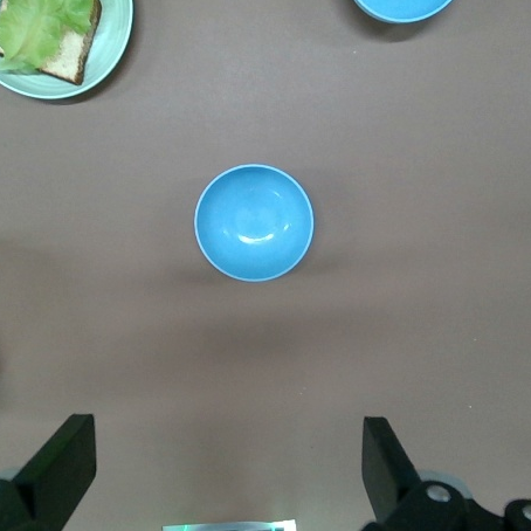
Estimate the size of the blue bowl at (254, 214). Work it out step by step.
Actual size ≈ 13.5 cm
Edges: (194, 222), (312, 222)
Size in pixels = 312 − 194 = 118 px
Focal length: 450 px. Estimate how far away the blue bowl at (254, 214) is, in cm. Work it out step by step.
Depth = focal length × actual size ÷ size in pixels = 450 × 13.5 ÷ 118 = 51.5 cm
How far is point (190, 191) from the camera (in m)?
0.557
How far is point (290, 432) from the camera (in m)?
0.625
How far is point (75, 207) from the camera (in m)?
0.562
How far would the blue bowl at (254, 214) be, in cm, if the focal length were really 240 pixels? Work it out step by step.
Depth = focal length × actual size ÷ size in pixels = 240 × 13.5 ÷ 118 = 27.5 cm
